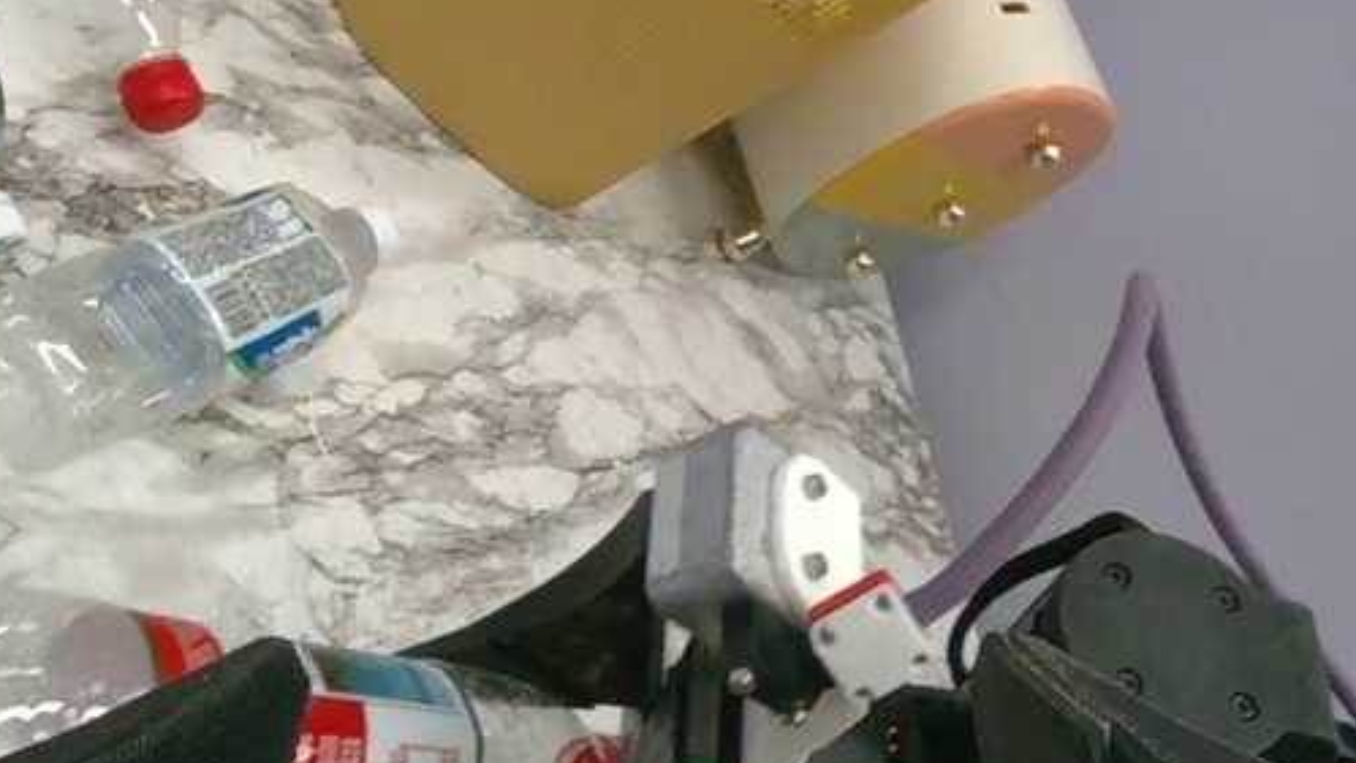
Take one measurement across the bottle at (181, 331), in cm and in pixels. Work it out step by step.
Physical span ≈ 6.6 cm
Opposite edges: (145, 231), (208, 402)
Span in pixels = √((208 - 145)² + (402 - 231)²) = 182 px
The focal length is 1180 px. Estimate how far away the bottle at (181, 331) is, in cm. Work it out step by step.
Distance from the camera = focal length × physical span / span in pixels = 1180 × 6.6 / 182 = 42.8 cm
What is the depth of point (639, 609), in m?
0.33
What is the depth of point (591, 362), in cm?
69.2
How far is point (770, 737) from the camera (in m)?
0.27
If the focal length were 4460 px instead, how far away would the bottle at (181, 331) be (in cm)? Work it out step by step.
Distance from the camera = focal length × physical span / span in pixels = 4460 × 6.6 / 182 = 161.7 cm
